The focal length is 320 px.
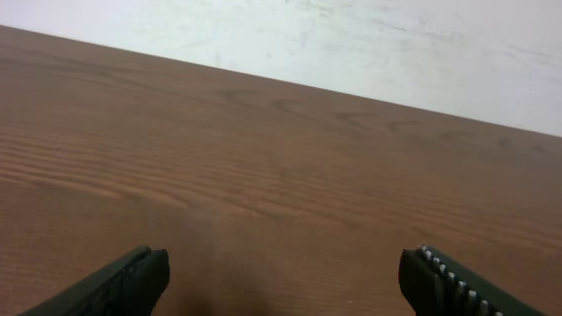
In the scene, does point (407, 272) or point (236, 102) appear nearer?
point (407, 272)

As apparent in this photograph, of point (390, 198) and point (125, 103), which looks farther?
point (125, 103)

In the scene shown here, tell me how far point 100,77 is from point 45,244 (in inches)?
11.92

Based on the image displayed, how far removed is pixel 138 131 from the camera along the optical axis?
38.7 cm

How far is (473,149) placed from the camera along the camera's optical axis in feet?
1.80

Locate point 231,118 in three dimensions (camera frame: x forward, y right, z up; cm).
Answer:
(45.6, -7.2, 5.7)

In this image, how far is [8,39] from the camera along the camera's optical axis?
19.85 inches

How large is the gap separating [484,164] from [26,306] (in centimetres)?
60.0

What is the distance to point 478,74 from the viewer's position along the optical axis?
61.0 centimetres

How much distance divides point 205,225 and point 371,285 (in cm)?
16.1

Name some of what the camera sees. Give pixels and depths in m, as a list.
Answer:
- pale wall (362, 26): 0.552 m

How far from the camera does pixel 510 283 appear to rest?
31.8 cm

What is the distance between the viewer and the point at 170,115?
42.7 centimetres

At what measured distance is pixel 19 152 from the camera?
317 mm

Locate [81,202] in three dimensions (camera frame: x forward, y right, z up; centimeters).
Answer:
(28.6, -18.0, -4.0)

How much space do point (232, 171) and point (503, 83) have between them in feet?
1.95

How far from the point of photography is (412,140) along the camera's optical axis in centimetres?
52.8
